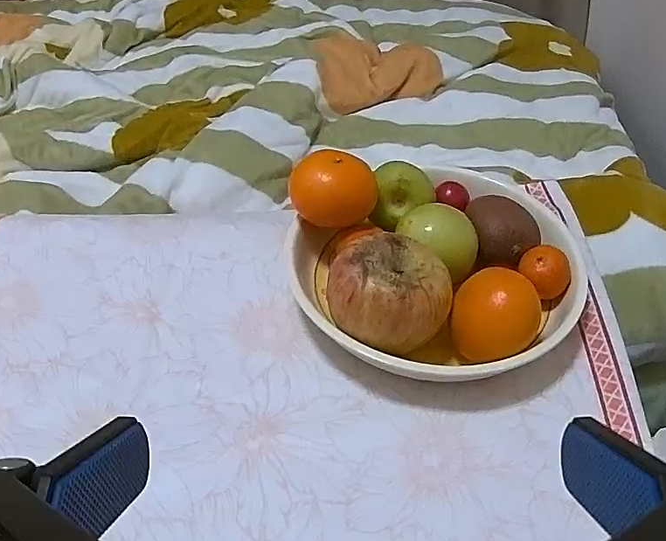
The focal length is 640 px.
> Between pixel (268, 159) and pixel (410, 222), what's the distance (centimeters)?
45.0 cm
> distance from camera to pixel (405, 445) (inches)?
14.1 in
